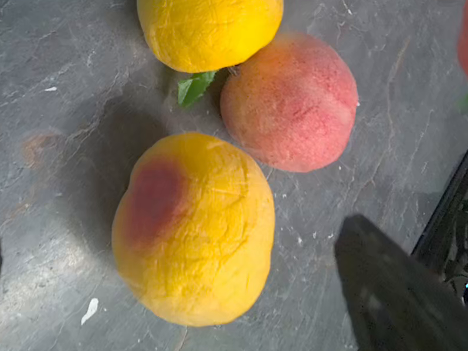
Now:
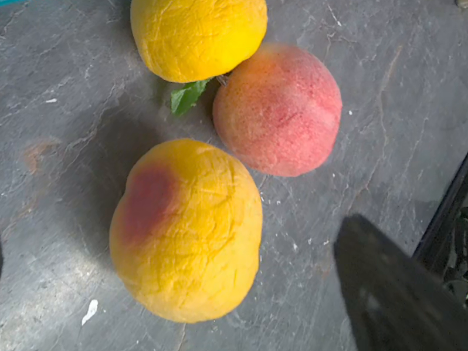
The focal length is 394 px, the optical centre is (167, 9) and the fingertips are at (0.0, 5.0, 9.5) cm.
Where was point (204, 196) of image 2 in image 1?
[216, 196]
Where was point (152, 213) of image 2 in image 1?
[159, 213]
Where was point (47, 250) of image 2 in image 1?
[45, 248]
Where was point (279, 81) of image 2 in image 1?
[294, 72]
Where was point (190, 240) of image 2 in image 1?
[200, 244]
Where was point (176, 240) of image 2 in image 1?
[185, 243]
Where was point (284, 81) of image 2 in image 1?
[299, 72]
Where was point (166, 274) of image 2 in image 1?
[174, 279]
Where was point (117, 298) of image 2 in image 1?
[118, 296]
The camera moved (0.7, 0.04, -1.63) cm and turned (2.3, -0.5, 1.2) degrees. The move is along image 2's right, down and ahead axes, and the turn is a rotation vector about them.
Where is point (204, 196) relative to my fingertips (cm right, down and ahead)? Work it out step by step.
Match in image 1: (216, 196)
Lens distortion: small
Corrected for the turn = (216, 196) rotated by (-2.3, 0.5, -1.2) degrees = (225, 215)
Disparity in x = 225 − 204 = 21 px
Pixels from centre = 225 − 167 = 58 px
Depth = (focal length × move right − pixels from centre × move ahead) / disparity = (394 × 0.7 − 58 × (-1.63)) / 21 = (275.8 − (-94.54)) / 21 = 370.34 / 21 = 17.6 cm
Right of the camera ≈ 1.7 cm
Down from the camera ≈ 7.8 cm
From the fingertips = (right, down, depth) − fingertips = (1.7, 7.8, 17.6) − (0.0, 5.0, 9.5) = (1.7, 2.8, 8.1) cm
If I closed now, would that point be between the fingertips? no
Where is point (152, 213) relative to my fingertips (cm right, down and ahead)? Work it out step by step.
Match in image 1: (159, 213)
Lens distortion: small
Corrected for the turn = (159, 213) rotated by (-2.3, 0.5, -1.2) degrees = (167, 234)
Disparity in y = 234 − 213 = 21 px
Pixels from centre = 234 − 9 = 225 px
Depth = (focal length × move down − pixels from centre × move ahead) / disparity = (394 × 0.04 − 225 × (-1.63)) / 21 = (15.76 − (-366.75)) / 21 = 382.51 / 21 = 18.2 cm
Right of the camera ≈ -0.7 cm
Down from the camera ≈ 8.8 cm
From the fingertips = (right, down, depth) − fingertips = (-0.7, 8.8, 18.2) − (0.0, 5.0, 9.5) = (-0.7, 3.8, 8.7) cm
If I closed now, would that point be between the fingertips? no
